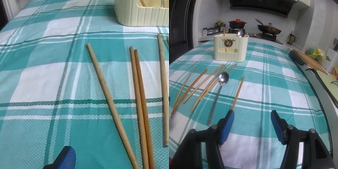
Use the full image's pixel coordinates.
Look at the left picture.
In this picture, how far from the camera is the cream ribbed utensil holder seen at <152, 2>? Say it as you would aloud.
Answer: two hundred eighty-one millimetres
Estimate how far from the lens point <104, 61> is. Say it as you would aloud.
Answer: two hundred fifty-six millimetres
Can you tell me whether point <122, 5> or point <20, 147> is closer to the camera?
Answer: point <20, 147>
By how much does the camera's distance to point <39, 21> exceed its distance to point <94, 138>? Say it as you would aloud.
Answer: two hundred forty-four millimetres
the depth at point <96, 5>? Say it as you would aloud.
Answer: four hundred forty millimetres
